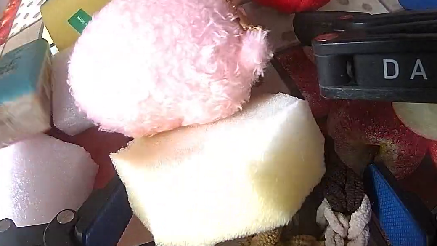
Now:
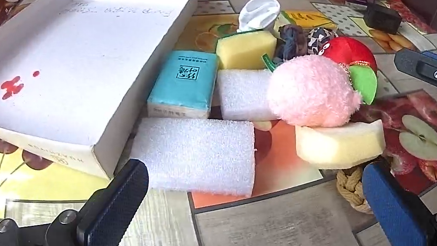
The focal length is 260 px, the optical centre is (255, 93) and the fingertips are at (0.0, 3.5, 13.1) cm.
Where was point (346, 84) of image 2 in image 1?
[213, 25]
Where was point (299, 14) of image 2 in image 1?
out of view
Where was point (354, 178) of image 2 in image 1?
[265, 243]
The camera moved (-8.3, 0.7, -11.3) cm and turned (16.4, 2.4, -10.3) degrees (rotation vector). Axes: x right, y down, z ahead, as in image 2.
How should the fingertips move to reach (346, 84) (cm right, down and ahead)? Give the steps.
Same point in image 1: (213, 25)
Lens distortion: small
Without the rotation = (213, 25) rotated by (-16.4, -2.4, 10.3) degrees = (209, 93)
Parallax in x = 209 − 346 = -137 px
Pixels from centre = 209 − 255 = -46 px
Depth = (focal length × move right − pixels from centre × move ahead) / parallax = (260 × (-8.3) − (-46) × (-11.3)) / (-137) = (-2158 − 519.8) / (-137) = -2677.8 / (-137) = 19.5 cm
Right of the camera ≈ 7.2 cm
Down from the camera ≈ -0.7 cm
Offset = (right, down, depth) − fingertips = (7.2, -0.7, 19.5) − (0.0, 3.5, 13.1) = (7.2, -4.2, 6.4) cm
Is that point where the fingertips would close? no
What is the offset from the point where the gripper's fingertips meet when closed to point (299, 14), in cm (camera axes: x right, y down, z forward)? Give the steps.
Same point in image 1: out of view, so can't triangulate
Depth ≈ 34.5 cm
Right of the camera ≈ 6.2 cm
Down from the camera ≈ -10.9 cm
Offset = (right, down, depth) − fingertips = (6.2, -10.9, 34.5) − (0.0, 3.5, 13.1) = (6.2, -14.4, 21.4) cm
Is that point where the fingertips would close? no
